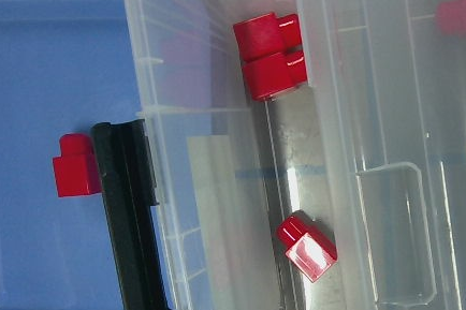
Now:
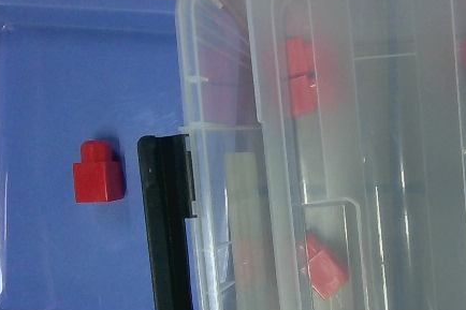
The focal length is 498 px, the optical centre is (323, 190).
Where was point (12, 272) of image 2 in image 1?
[5, 271]
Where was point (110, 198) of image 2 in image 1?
[92, 191]
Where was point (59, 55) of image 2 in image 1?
[32, 49]
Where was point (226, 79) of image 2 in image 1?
[186, 60]
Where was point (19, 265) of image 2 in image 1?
[11, 263]
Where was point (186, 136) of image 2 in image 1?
[143, 121]
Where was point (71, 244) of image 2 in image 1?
[60, 239]
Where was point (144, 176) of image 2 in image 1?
[101, 165]
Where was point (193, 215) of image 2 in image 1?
[157, 202]
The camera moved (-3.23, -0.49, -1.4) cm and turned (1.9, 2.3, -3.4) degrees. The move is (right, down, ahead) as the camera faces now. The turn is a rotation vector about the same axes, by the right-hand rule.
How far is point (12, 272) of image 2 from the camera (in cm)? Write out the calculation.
Match in image 1: (5, 271)
Lens distortion: small
Corrected for the turn = (5, 271) rotated by (-1.9, -2.3, 3.4) degrees = (-31, 270)
Disparity in x = -31 − 12 = -43 px
Pixels from centre = -31 − 323 = -354 px
Depth = (focal length × move right − pixels from centre × move ahead) ÷ disparity = (498 × (-3.23) − (-354) × (-1.4)) ÷ (-43) = (-1608.54 − 495.6) ÷ (-43) = -2104.14 ÷ (-43) = 48.9 cm
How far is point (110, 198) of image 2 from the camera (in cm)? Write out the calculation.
Match in image 1: (92, 191)
Lens distortion: small
Corrected for the turn = (92, 191) rotated by (-1.9, -2.3, 3.4) degrees = (67, 193)
Disparity in x = 67 − 110 = -43 px
Pixels from centre = 67 − 323 = -256 px
Depth = (focal length × move right − pixels from centre × move ahead) ÷ disparity = (498 × (-3.23) − (-256) × (-1.4)) ÷ (-43) = (-1608.54 − 358.4) ÷ (-43) = -1966.94 ÷ (-43) = 45.7 cm
